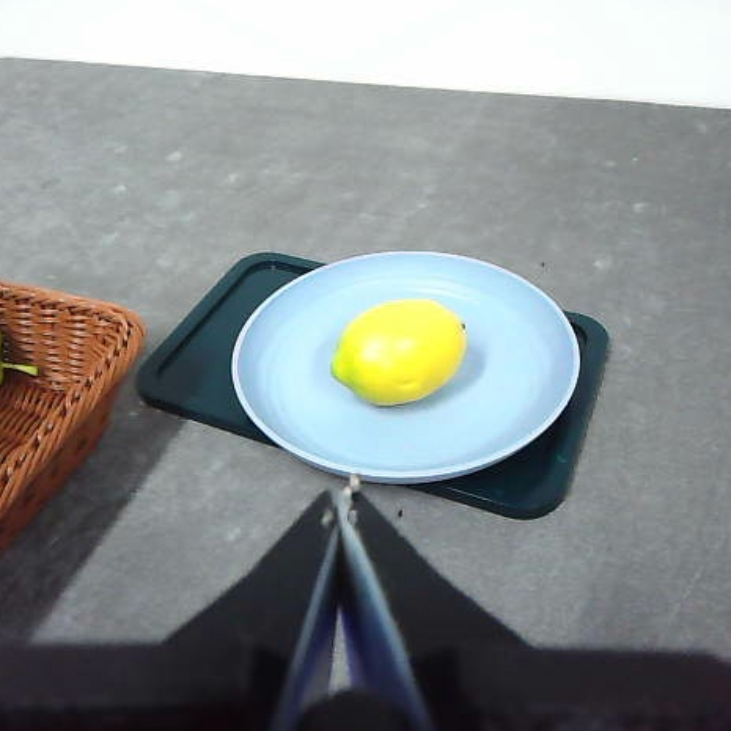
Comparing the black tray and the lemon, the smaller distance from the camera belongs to the lemon.
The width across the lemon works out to 0.071 metres.
